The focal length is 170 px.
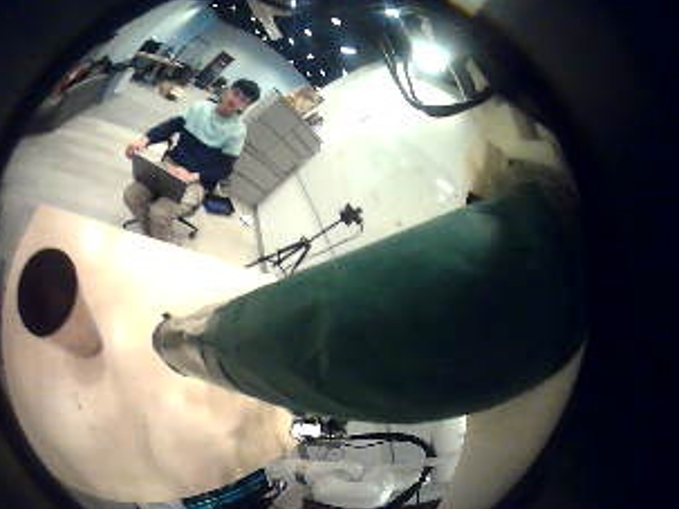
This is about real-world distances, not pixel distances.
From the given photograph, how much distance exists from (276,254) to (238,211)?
4.489 ft

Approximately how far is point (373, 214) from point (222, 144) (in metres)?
1.177

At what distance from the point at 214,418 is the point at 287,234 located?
1678 mm

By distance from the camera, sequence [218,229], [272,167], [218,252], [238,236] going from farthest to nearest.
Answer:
1. [272,167]
2. [238,236]
3. [218,229]
4. [218,252]

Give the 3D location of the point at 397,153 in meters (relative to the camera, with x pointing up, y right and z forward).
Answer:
(0.898, 0.567, 1.432)

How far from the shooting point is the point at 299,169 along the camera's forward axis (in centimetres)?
203.5

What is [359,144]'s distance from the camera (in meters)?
1.691

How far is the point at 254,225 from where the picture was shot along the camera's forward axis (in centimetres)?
203.2

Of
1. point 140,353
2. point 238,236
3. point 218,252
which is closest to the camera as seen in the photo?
point 140,353

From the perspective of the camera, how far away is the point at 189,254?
411 millimetres

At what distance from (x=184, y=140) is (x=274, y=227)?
52.24 inches

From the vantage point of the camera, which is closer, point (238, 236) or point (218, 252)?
point (218, 252)

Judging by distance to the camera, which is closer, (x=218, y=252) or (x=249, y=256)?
(x=218, y=252)

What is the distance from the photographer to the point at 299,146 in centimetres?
185.3

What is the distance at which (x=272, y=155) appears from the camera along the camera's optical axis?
179.6cm

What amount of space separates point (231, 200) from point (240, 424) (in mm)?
2348

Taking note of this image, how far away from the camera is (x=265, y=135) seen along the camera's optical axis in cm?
156.6

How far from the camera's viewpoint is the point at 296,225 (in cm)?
172.8

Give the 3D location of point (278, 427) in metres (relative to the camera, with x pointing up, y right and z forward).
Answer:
(-0.598, -0.159, 0.365)

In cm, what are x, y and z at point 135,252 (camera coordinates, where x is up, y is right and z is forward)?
(3.5, -54.1, 23.5)

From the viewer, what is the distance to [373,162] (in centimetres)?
153.4

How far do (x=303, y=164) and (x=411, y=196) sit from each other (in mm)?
1412
